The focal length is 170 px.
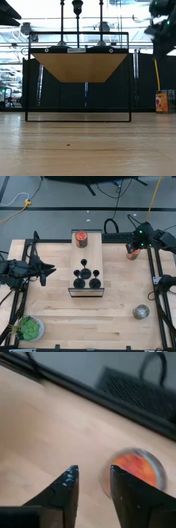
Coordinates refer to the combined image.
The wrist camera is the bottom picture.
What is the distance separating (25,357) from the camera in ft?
1.16

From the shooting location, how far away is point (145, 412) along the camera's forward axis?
1.058 feet

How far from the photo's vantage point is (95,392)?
328mm

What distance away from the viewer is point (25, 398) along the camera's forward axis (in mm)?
346

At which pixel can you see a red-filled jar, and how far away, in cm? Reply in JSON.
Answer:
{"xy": [136, 470], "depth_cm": 22.7}

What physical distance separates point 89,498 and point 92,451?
0.08 metres

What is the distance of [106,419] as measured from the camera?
0.33m

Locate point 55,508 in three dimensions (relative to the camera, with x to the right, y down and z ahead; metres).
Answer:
(-0.011, 0.023, 0.056)

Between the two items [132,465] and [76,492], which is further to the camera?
[132,465]

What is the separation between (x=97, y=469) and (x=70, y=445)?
0.216ft

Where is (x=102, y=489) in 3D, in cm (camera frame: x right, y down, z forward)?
(2.5, 8.6, 29.9)

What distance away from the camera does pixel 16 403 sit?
344 mm

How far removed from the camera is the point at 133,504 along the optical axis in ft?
0.23

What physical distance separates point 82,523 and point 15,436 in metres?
0.20

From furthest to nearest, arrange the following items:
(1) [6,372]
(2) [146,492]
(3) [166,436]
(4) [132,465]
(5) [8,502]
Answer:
1. (1) [6,372]
2. (3) [166,436]
3. (5) [8,502]
4. (4) [132,465]
5. (2) [146,492]

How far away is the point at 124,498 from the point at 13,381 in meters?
0.36

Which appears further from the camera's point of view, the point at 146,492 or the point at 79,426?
the point at 79,426

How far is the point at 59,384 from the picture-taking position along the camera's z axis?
34.7cm
